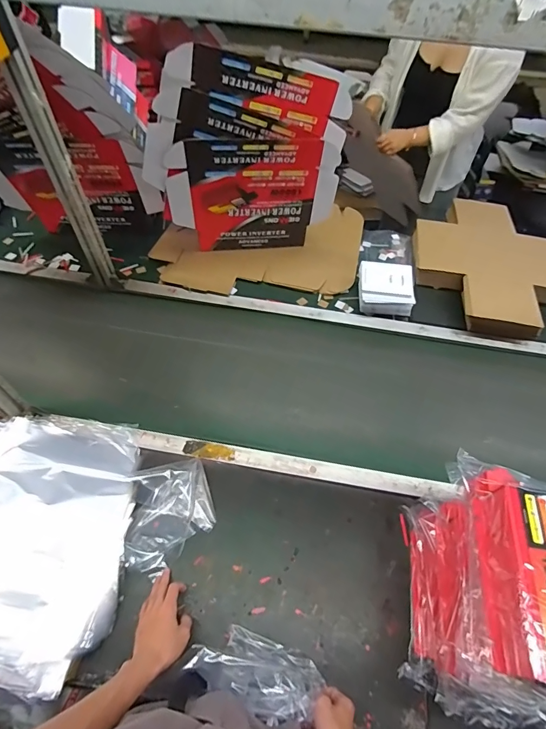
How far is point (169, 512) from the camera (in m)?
0.70
